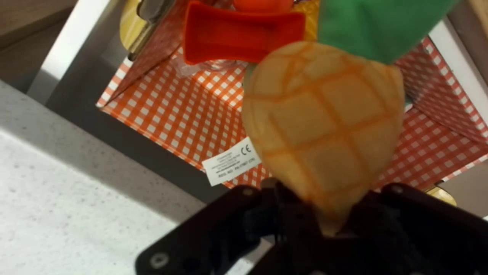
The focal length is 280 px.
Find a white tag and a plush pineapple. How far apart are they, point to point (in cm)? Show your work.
White tag: at (227, 164), depth ≈ 17.1 cm
Plush pineapple: at (322, 104), depth ≈ 10.8 cm
Difference in the image plane ≈ 5.0 cm
Depth difference = 17.1 - 10.8 = 6.3 cm
Total distance = sqrt(difference in the image plane^2 + depth difference^2) = sqrt(5.0^2 + 6.3^2) = 8.0 cm
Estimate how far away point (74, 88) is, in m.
0.238
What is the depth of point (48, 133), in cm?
14.7
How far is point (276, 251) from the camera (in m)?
0.089
